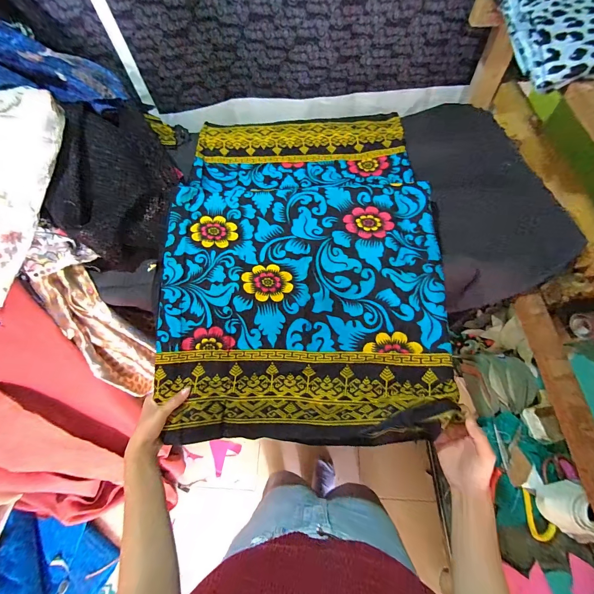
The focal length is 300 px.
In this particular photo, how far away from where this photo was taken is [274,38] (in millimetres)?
735

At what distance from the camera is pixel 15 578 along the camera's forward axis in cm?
98.8

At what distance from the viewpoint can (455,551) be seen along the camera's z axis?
38.7 centimetres

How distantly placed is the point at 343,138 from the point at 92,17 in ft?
2.05

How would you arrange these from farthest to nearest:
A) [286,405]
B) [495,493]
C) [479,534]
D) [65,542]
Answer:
[65,542]
[495,493]
[286,405]
[479,534]

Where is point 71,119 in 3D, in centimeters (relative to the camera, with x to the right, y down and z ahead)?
(-41.5, -32.7, 54.7)

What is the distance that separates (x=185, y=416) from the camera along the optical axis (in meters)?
0.48

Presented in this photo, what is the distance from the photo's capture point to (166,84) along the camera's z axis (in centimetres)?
79.7

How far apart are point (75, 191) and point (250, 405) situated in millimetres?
486

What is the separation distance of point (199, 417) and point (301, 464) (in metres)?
0.79

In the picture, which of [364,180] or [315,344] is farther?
[364,180]

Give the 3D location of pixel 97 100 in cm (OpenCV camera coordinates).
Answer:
(-38.2, -37.6, 56.8)

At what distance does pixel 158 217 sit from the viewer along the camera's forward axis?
605 millimetres

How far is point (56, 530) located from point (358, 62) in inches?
69.78

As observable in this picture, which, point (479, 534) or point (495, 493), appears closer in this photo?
point (479, 534)

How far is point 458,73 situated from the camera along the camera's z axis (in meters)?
0.81

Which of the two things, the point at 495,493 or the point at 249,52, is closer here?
the point at 495,493

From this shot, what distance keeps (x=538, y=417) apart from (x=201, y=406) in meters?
0.66

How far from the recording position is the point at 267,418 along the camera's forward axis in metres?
0.51

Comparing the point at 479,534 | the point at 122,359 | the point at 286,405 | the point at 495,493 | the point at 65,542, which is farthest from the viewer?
the point at 65,542

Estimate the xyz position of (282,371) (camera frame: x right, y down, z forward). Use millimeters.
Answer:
(-25, 130, 518)

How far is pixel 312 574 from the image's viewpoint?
26.2 centimetres

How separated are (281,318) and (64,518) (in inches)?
44.96
